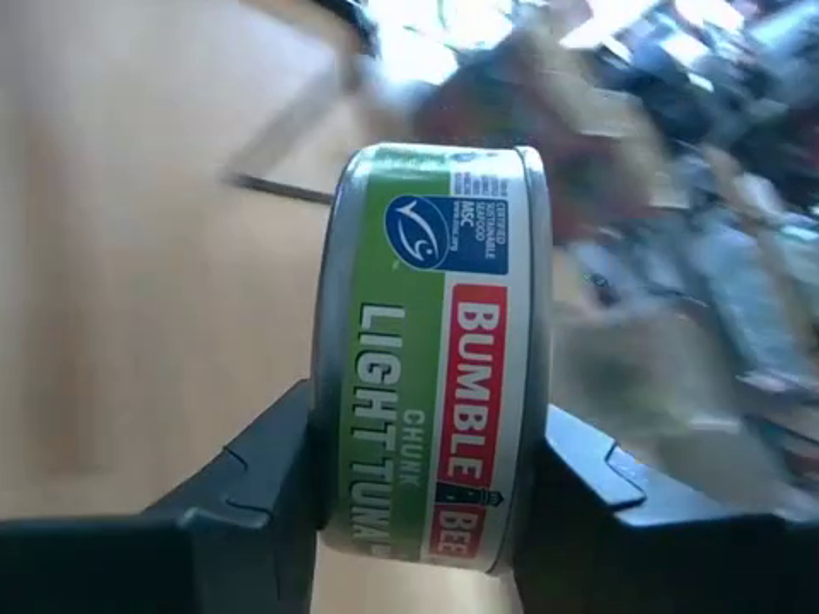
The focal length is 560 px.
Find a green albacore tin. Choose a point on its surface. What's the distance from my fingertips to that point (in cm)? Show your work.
Where the fingertips would meet: pixel (413, 402), depth ≈ 10.9 cm
Green albacore tin: pixel (429, 367), depth ≈ 7.7 cm
Forward = object depth - fingertip depth = 7.7 - 10.9 = -3.2 cm
Right of the fingertips ≈ -0.1 cm
Down from the fingertips ≈ -1.0 cm
Distance = √(forward² + right² + down²) = √((-3.2)² + (-0.1)² + (-1.0)²) = 3.4 cm
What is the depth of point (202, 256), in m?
0.378
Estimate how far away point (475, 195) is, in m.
0.082
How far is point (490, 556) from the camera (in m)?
0.087
